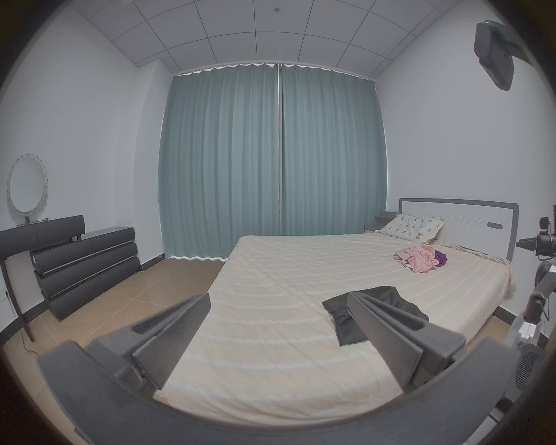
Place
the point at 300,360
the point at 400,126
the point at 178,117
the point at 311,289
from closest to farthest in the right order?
the point at 300,360
the point at 311,289
the point at 400,126
the point at 178,117

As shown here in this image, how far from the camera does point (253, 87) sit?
5.340 ft

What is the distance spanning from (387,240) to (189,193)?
238.5 centimetres

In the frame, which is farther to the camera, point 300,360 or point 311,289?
point 311,289

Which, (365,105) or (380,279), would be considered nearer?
(380,279)

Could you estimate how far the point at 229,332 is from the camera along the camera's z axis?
1.156ft

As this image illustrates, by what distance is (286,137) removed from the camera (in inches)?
69.50

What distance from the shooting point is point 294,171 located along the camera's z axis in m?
1.830

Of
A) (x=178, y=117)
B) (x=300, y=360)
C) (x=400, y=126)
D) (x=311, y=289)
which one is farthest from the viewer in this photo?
(x=178, y=117)

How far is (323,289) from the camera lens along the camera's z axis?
1.943 ft

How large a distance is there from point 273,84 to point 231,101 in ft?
2.104

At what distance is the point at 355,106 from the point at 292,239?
2163 mm

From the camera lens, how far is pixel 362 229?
2.015 m

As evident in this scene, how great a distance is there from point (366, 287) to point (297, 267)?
0.374 metres

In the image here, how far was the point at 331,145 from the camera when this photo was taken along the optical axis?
71.06 inches

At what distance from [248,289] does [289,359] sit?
35.3 cm

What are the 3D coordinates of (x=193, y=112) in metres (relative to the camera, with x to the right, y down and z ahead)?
(-1.165, -1.535, 1.623)

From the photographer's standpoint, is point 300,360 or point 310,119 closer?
point 300,360

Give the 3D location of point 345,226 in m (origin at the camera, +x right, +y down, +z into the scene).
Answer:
(0.941, 0.057, 1.971)

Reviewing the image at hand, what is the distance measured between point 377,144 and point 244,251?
7.702ft

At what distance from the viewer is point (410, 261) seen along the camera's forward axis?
69.6 cm

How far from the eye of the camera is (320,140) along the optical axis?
1.791m

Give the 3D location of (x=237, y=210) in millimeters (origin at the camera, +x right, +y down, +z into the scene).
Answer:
(-507, -154, 1873)
